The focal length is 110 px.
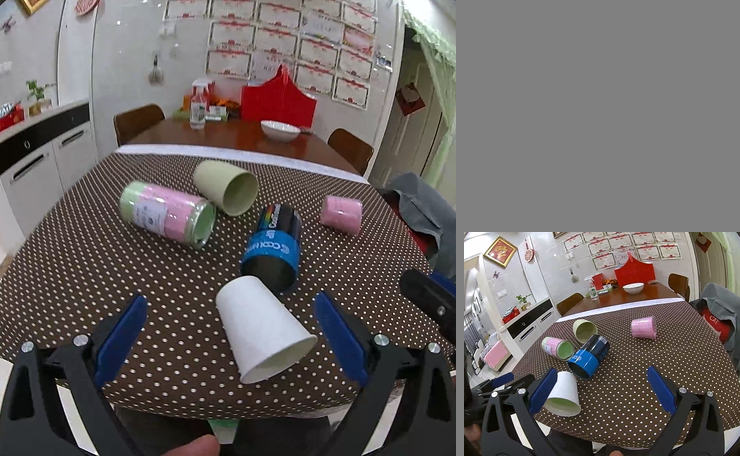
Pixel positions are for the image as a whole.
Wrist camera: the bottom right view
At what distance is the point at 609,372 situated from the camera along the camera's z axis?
0.28 m

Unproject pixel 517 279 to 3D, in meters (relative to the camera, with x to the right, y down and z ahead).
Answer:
(-1.372, -1.008, 1.192)

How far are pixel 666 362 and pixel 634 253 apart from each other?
130.2 centimetres

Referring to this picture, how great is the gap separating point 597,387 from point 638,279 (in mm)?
1126

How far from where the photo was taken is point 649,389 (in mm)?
204

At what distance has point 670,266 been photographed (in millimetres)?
908

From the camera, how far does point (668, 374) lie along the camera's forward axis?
211 mm

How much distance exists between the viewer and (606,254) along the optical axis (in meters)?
1.02

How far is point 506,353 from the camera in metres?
2.14

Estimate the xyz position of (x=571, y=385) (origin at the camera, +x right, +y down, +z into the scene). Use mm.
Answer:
(-63, 88, 220)

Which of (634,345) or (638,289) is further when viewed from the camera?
(638,289)

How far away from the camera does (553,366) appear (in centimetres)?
35.7

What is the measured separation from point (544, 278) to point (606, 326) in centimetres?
158.7

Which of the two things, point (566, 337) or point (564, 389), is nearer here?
point (564, 389)

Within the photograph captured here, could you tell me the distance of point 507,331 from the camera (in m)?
0.92

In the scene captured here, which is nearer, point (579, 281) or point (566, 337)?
point (566, 337)

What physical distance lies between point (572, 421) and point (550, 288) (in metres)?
1.79
